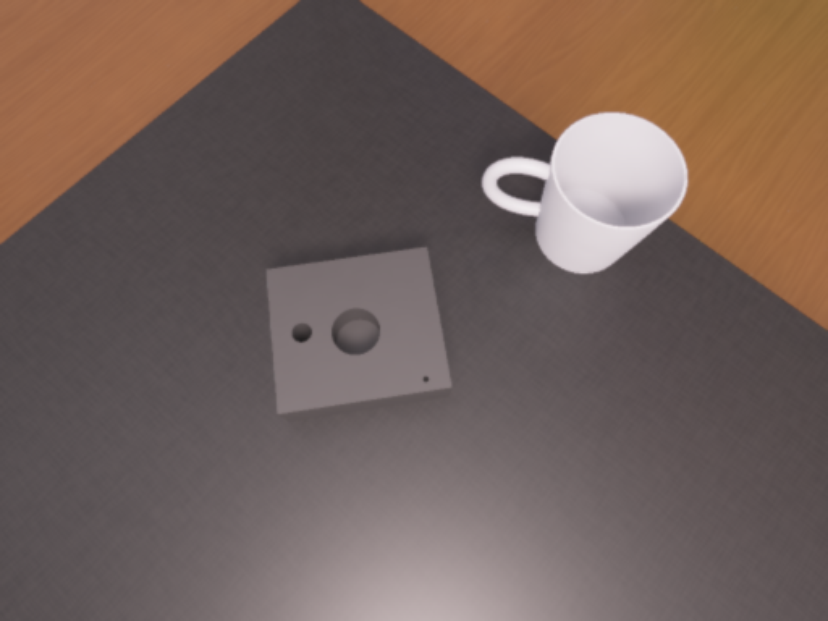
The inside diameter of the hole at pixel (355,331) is 3.3 centimetres.
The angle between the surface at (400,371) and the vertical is 90°.
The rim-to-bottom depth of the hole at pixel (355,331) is 2.6 centimetres.
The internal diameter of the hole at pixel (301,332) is 1.4 centimetres.
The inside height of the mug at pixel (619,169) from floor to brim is 8.3 centimetres.
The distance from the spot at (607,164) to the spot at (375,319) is 20.9 centimetres.
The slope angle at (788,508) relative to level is 0°.
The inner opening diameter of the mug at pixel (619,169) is 8.4 centimetres.
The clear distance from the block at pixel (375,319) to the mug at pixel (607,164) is 6.1 centimetres.
